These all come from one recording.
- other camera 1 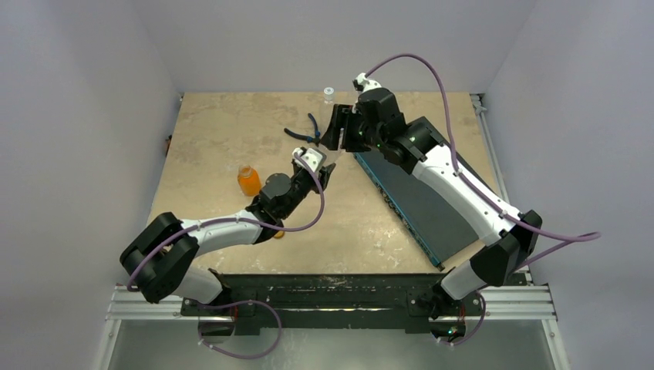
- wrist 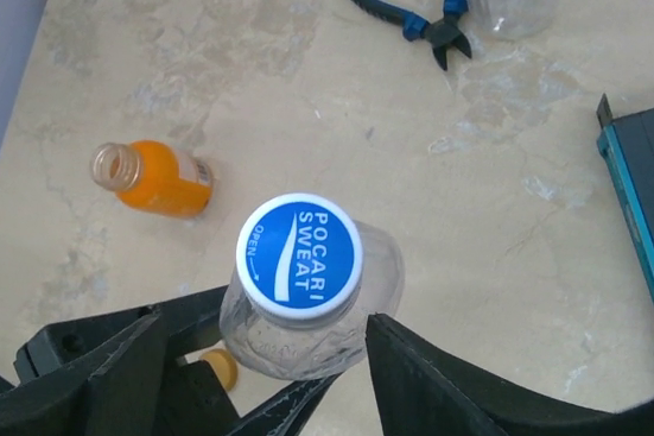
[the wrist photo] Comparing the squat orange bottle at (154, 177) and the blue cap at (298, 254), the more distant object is the squat orange bottle.
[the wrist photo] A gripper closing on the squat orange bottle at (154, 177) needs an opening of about 6.1 cm.
